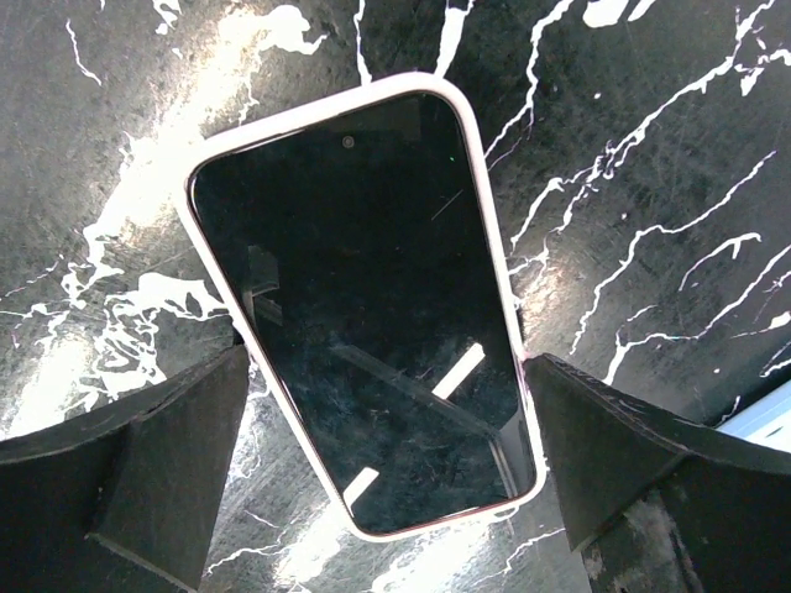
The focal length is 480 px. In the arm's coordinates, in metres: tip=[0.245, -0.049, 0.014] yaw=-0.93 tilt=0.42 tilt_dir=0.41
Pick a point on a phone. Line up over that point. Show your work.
Phone: pixel (339, 216)
Where the gripper would land: (391, 363)
Offset right in the image: about -0.014 m
Offset up in the image: about 0.048 m
Image right, in the arm's axes = (cos(yaw), sin(yaw)) = (cos(-0.93), sin(-0.93)) = (0.598, -0.802)
Image up, in the arm's axes = (-sin(yaw), cos(yaw)) = (0.802, 0.598)
Move = offset right * image right + offset up * image up = -0.014 * (0.598, -0.802) + 0.048 * (0.802, 0.598) = (0.030, 0.040) m
Goal = tip + move = (0.245, -0.049) + (0.030, 0.040) = (0.275, -0.009) m
Distance to move = sqrt(0.030^2 + 0.040^2) = 0.050 m
Lined up before moving (within 0.02 m)? 0.050 >= 0.02, so no
